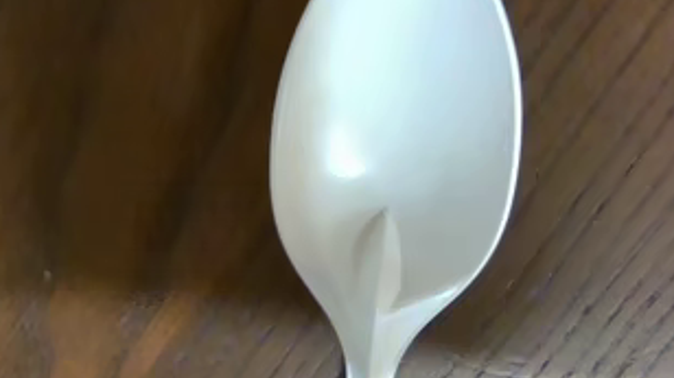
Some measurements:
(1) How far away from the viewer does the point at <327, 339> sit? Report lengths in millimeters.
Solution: 127 millimeters
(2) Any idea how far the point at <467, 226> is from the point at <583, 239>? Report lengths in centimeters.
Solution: 1.8 centimeters
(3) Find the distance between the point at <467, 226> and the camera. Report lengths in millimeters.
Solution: 121 millimeters
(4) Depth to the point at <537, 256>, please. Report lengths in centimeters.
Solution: 12.1 centimeters
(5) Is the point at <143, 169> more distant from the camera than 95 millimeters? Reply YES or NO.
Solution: YES
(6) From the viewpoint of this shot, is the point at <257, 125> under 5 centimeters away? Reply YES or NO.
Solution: NO
